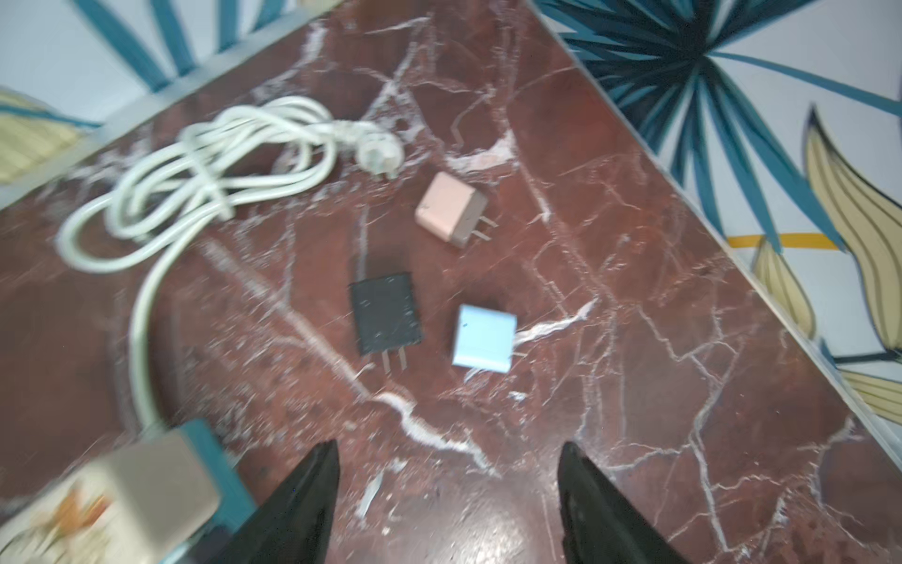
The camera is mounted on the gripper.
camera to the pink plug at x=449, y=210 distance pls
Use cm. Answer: Roughly 24.8cm from the viewpoint.
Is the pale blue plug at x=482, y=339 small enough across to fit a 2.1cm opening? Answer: No.
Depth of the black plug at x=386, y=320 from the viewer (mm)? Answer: Its depth is about 232mm.
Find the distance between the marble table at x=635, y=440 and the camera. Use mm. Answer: That's 259mm.
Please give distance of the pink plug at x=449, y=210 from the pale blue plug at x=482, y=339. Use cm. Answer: Just about 9.6cm.
